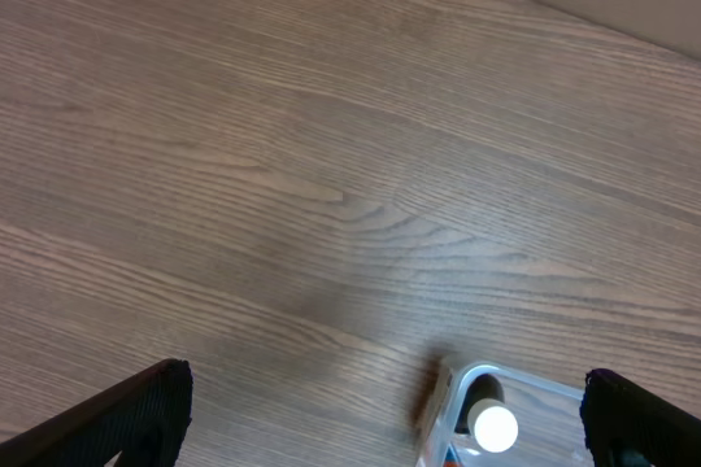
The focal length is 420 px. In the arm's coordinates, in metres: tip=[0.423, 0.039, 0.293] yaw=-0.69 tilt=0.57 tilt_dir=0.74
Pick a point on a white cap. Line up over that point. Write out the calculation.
White cap: at (492, 422)
Spot straight below the gripper: (355, 305)
Gap right in the image: about 0.090 m
Gap up in the image: about -0.070 m
Image right, in the arm's axes = (cos(yaw), sin(yaw)) = (cos(-0.69), sin(-0.69)) = (0.771, -0.637)
Image up, in the arm's axes = (-sin(yaw), cos(yaw)) = (0.637, 0.771)
Move = gap right * image right + gap up * image up = 0.090 * (0.771, -0.637) + (-0.070) * (0.637, 0.771) = (0.025, -0.111) m
Target = tip + move = (0.423, 0.039) + (0.025, -0.111) = (0.448, -0.072) m
Length of the move = sqrt(0.025^2 + (-0.111)^2) = 0.114 m
Lined up before moving (within 0.02 m)? 0.114 >= 0.02, so no
